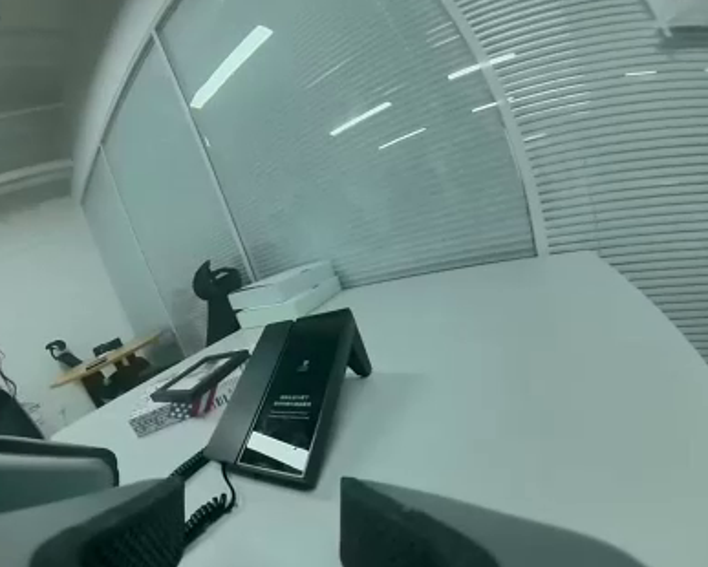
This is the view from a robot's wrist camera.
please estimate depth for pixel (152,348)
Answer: Approximately 2.165m.
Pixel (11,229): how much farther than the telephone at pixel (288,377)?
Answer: Approximately 1.238m.
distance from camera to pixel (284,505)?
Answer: Approximately 0.165m.
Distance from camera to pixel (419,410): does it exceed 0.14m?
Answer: Yes.
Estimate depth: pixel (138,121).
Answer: Approximately 1.321m.
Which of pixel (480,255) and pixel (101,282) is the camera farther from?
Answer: Pixel (101,282).
